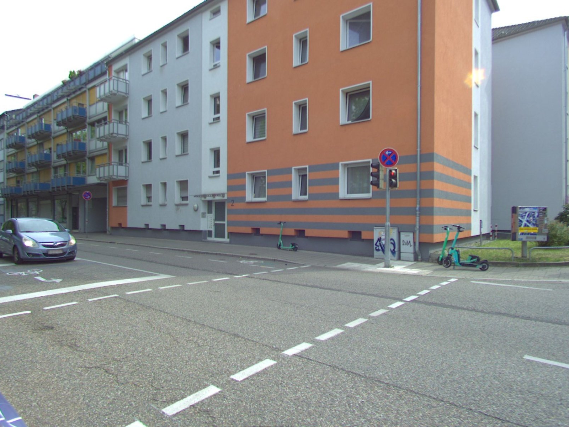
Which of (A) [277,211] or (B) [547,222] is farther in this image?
(A) [277,211]

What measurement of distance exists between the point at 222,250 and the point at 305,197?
14.2 ft

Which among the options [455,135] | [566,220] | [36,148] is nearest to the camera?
[455,135]

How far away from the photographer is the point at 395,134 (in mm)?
12276

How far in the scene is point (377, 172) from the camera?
36.0 ft

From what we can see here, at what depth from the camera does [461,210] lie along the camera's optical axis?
14.1 meters

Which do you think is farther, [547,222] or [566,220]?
[566,220]

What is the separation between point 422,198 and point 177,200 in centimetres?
1375

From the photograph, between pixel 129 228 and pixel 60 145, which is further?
pixel 60 145

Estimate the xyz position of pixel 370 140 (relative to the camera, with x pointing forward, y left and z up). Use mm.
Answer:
(12845, -3048, 2540)

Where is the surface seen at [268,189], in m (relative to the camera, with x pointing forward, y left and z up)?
(15.76, 0.72, 1.03)

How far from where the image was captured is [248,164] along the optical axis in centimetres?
1659

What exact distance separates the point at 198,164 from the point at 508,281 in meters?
14.8

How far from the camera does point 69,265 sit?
1068cm

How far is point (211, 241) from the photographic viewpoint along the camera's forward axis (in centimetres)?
1887

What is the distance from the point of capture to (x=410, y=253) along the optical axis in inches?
471

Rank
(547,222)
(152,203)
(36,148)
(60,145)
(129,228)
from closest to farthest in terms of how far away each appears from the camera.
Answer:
(547,222) → (152,203) → (129,228) → (60,145) → (36,148)

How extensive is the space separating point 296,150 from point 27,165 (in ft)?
123

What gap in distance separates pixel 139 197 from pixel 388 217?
16.7m

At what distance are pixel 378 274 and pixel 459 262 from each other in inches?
99.7

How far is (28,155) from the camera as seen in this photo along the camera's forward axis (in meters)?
38.2

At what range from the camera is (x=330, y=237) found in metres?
13.8

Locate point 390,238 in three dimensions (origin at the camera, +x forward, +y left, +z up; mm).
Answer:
(12248, -3582, -812)
